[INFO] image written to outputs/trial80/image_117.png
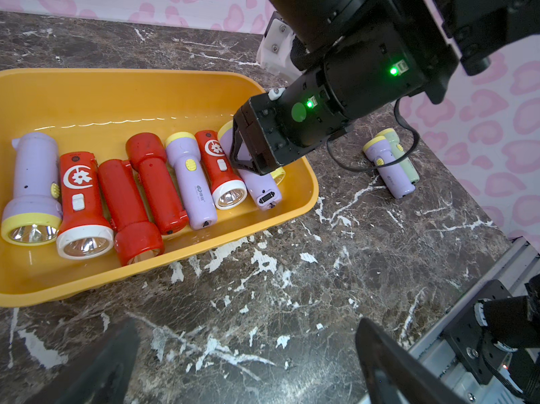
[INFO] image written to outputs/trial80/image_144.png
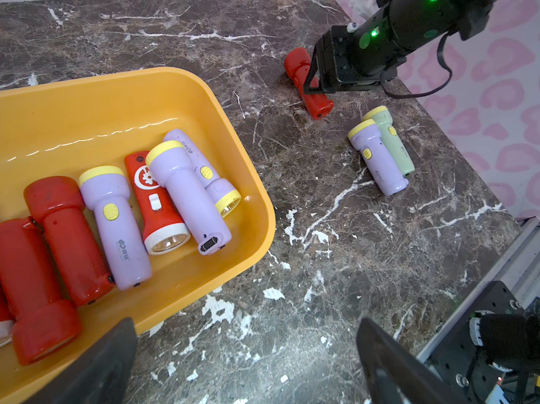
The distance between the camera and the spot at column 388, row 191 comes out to 38.7cm.
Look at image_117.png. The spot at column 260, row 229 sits 24.2cm from the camera.
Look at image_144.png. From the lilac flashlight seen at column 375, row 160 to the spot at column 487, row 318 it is 24.8cm.
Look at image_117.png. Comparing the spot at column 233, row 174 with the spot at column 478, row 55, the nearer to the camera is the spot at column 478, row 55.
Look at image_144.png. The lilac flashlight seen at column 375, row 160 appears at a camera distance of 38.5cm.
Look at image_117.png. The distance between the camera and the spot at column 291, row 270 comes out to 31.4cm.
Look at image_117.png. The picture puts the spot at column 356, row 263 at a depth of 36.4cm.
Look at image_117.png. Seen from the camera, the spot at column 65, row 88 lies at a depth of 24.9cm.
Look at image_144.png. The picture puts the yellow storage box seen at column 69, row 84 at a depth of 21.5cm.
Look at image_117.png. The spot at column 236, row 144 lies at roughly 25.4cm from the camera.
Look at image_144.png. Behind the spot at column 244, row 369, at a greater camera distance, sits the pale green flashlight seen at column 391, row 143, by 15.5cm.
